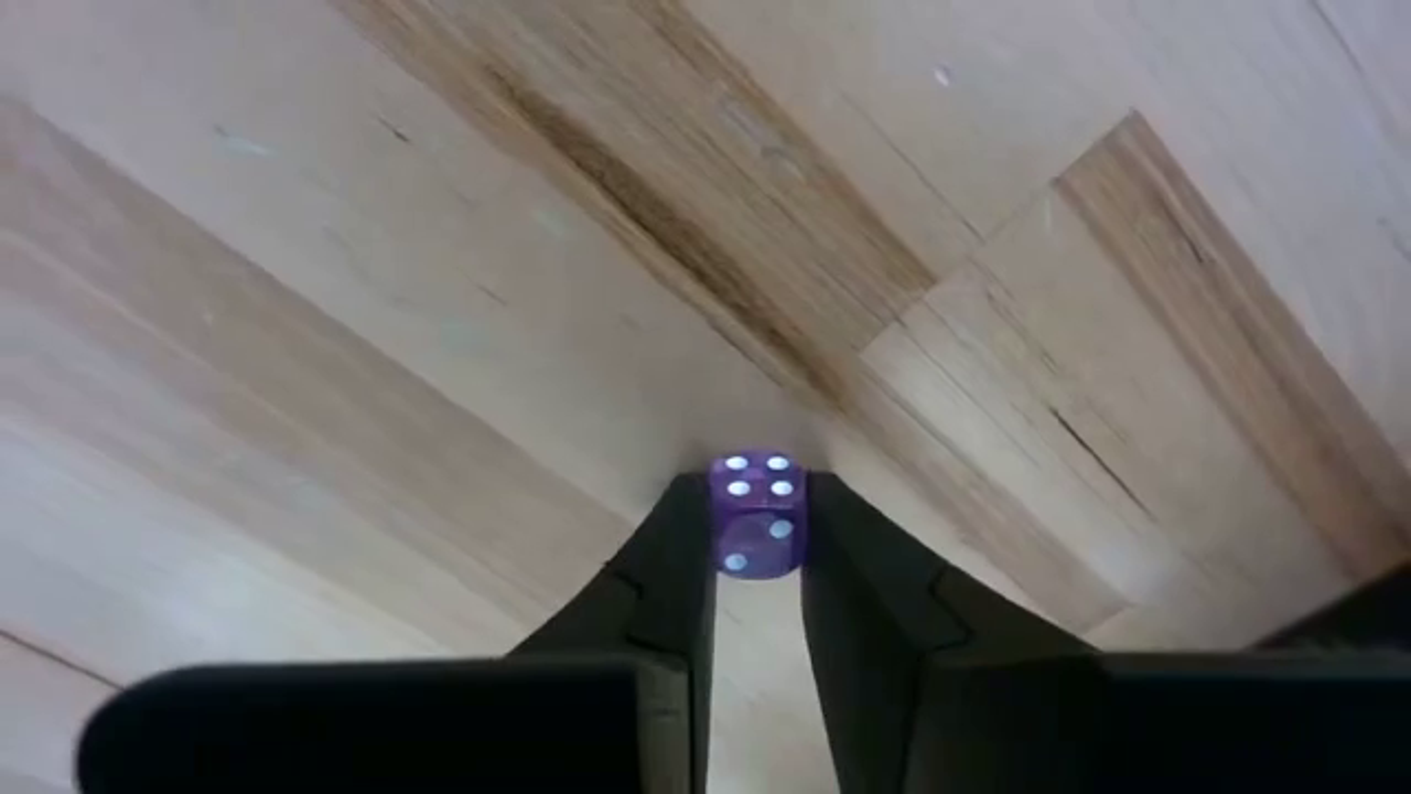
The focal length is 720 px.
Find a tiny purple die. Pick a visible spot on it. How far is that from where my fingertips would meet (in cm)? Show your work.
Where the fingertips would meet: at (774, 519), depth ≈ 10.9 cm
Tiny purple die: at (757, 475), depth ≈ 10.0 cm
Forward = object depth − fingertip depth = 10.0 − 10.9 = -0.9 cm
Right of the fingertips ≈ -0.3 cm
Down from the fingertips ≈ -0.8 cm
Straight-line distance = √(forward² + right² + down²) = √((-0.9)² + (-0.3)² + (-0.8)²) = 1.2 cm
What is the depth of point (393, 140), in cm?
8.3
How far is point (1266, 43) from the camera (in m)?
0.078
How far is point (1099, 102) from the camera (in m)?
0.081
